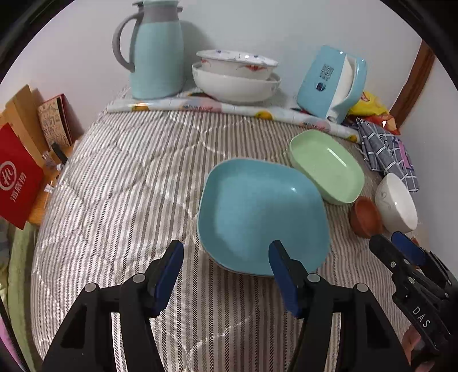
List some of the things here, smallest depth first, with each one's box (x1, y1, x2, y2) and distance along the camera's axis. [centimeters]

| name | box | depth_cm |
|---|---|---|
| brown small bowl | [350, 196, 383, 239] | 22.0 |
| white bowl | [196, 50, 279, 80] | 24.3 |
| green rectangular dish | [289, 130, 364, 205] | 27.3 |
| white bowl | [192, 62, 281, 104] | 27.5 |
| rolled floral sheet | [107, 89, 361, 143] | 33.1 |

